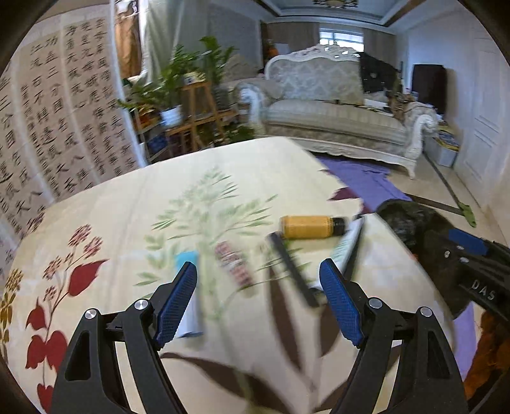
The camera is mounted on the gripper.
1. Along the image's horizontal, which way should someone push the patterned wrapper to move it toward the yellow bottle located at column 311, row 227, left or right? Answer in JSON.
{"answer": "right"}
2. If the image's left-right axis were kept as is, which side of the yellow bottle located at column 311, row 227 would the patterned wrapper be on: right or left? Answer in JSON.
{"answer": "left"}
